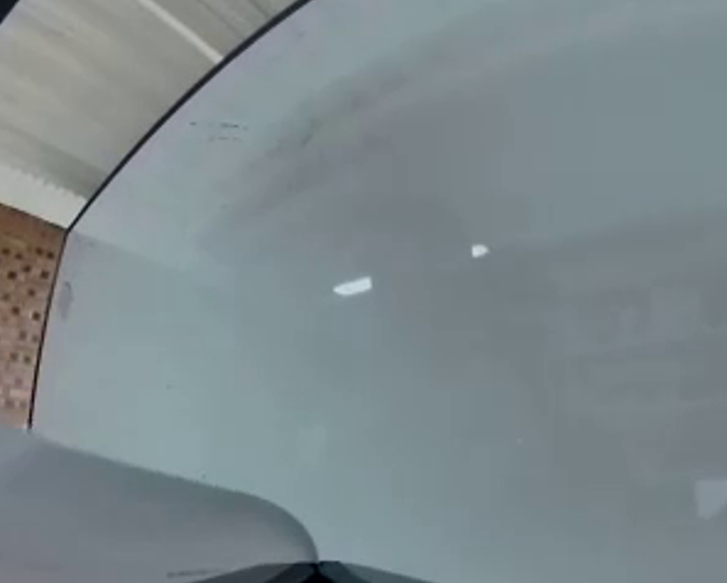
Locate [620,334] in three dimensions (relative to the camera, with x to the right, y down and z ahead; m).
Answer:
(0.092, 0.011, 0.121)

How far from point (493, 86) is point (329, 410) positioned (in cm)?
19.5

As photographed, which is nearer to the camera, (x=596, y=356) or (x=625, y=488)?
(x=625, y=488)

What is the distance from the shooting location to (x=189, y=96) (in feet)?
1.601

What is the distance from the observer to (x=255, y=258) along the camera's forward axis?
257 millimetres

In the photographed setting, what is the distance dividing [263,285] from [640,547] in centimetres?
23.5

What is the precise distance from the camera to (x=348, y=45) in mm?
300

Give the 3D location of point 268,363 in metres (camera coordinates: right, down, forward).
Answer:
(-0.056, 0.042, 0.211)

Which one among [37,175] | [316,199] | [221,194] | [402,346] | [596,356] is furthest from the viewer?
[37,175]

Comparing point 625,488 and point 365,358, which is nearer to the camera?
point 625,488

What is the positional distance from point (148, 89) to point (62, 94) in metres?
0.437

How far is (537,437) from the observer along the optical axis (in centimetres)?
12.2

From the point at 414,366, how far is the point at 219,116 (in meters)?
0.377

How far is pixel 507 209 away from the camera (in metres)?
0.166

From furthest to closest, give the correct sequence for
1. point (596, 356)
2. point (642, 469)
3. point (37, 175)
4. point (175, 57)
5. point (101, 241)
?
1. point (37, 175)
2. point (175, 57)
3. point (101, 241)
4. point (596, 356)
5. point (642, 469)

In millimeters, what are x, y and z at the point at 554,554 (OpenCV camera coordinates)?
(69, 85, 100)

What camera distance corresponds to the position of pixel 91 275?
489 mm

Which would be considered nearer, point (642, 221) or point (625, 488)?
point (625, 488)

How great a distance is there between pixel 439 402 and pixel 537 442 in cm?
4.2

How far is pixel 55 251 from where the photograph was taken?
170.7 cm

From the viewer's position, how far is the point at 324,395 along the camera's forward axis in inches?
7.08

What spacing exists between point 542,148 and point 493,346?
0.097 m

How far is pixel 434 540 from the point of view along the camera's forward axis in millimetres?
123
